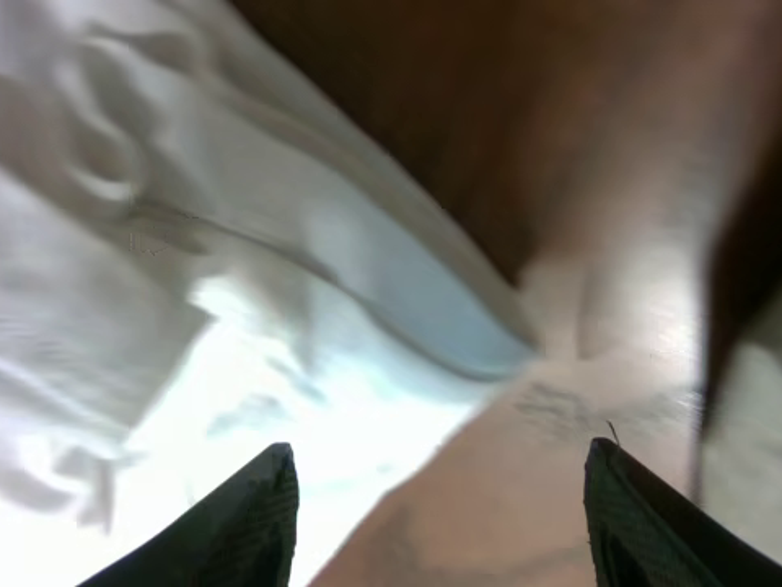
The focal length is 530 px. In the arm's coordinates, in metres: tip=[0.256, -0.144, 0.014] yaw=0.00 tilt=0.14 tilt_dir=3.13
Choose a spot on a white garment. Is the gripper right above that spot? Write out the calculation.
White garment: pixel (207, 292)
Spot straight below the gripper: (451, 409)
Offset right in the image: about -0.050 m
Offset up in the image: about 0.026 m
Image right, in the arm's axes = (cos(yaw), sin(yaw)) = (cos(0.00), sin(0.00)) = (1.000, 0.000)
Image up, in the arm's axes = (-sin(yaw), cos(yaw)) = (0.000, 1.000)
Move = offset right * image right + offset up * image up = -0.050 * (1.000, 0.000) + 0.026 * (0.000, 1.000) = (-0.050, 0.026) m
Target = tip + move = (0.256, -0.144) + (-0.050, 0.026) = (0.206, -0.118) m
Length of the move = sqrt((-0.050)^2 + 0.026^2) = 0.056 m
Lined up (within 0.02 m)? 0.056 >= 0.02, so no
